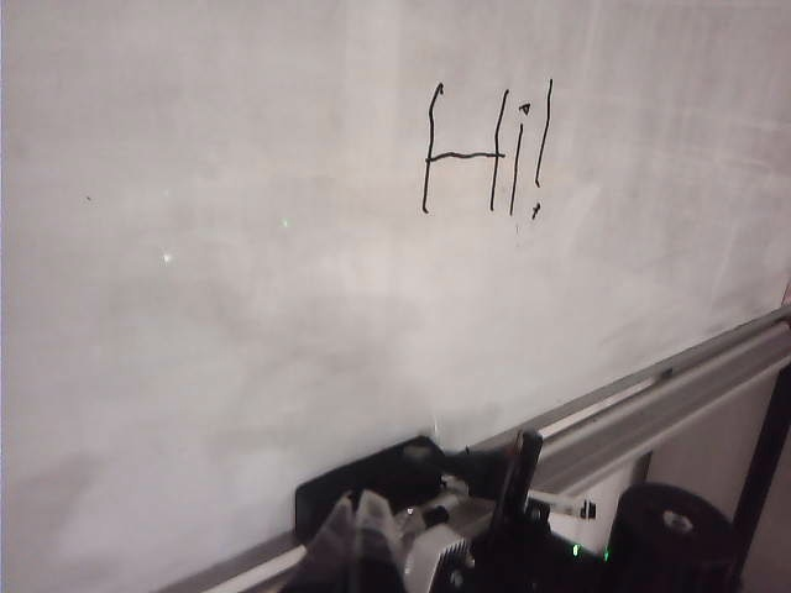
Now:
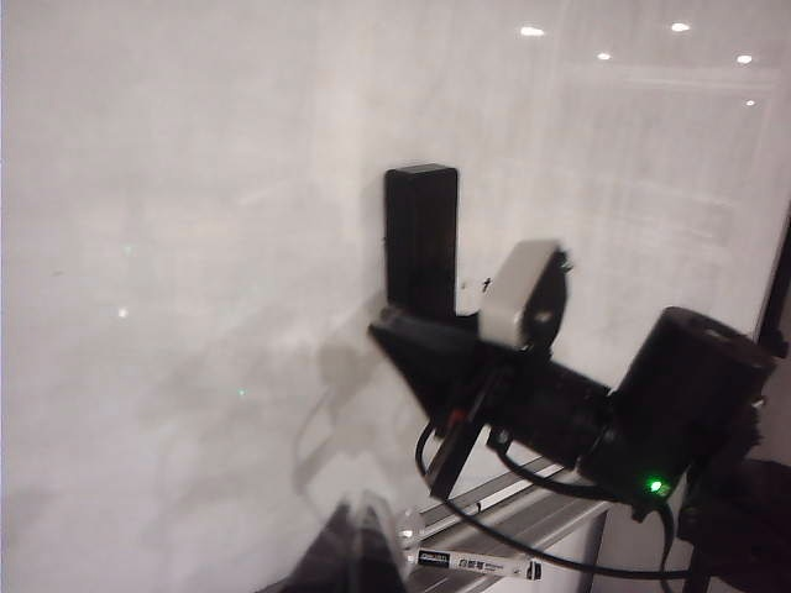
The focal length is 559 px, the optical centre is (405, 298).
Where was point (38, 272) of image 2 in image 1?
[76, 206]
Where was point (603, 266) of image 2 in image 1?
[657, 198]
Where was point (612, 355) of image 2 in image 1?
[662, 293]
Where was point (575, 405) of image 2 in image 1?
moved
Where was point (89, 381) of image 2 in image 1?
[134, 320]
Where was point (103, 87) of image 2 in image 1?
out of view
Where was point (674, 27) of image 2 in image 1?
out of view
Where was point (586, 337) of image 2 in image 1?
[636, 275]
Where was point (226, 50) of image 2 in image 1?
out of view
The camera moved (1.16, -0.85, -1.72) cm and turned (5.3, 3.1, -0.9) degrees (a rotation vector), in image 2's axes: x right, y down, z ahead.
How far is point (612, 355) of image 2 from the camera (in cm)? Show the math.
Same point in image 1: (662, 293)
Lens distortion: small
Without the rotation = (662, 293) rotated by (-5.3, -3.1, 0.9) degrees = (627, 348)
Disparity in x = 627 - 612 = 15 px
Pixels from centre = 627 - 405 = 222 px
Depth = (focal length * move right - pixels from centre * move ahead) / disparity = (559 * 1.16 - 222 * (-1.72)) / 15 = (648.44 - (-381.84)) / 15 = 1030.28 / 15 = 68.7 cm
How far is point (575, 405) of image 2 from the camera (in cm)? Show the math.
Same point in image 1: it moved, so can't triangulate
Depth ~ 32.1 cm
